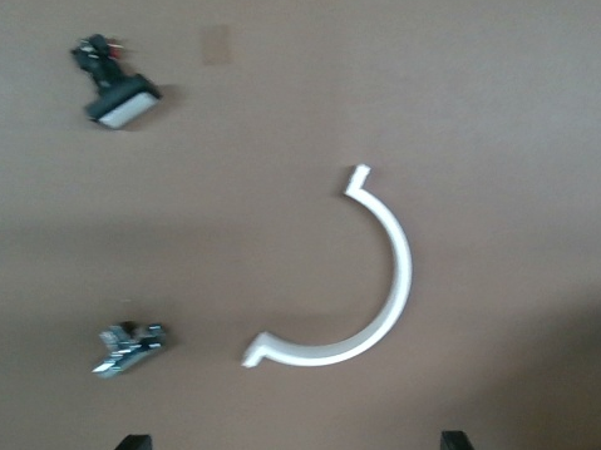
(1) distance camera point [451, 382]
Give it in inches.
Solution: It's about 17.1 inches away.
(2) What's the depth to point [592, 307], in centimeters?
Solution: About 42.5 centimeters from the camera.
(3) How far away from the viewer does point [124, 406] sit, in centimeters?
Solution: The camera is 43.1 centimeters from point [124, 406].
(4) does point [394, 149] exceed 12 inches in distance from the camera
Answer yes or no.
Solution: yes
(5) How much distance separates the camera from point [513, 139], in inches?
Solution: It's about 15.9 inches away.
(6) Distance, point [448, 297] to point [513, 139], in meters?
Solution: Just about 0.146 meters.
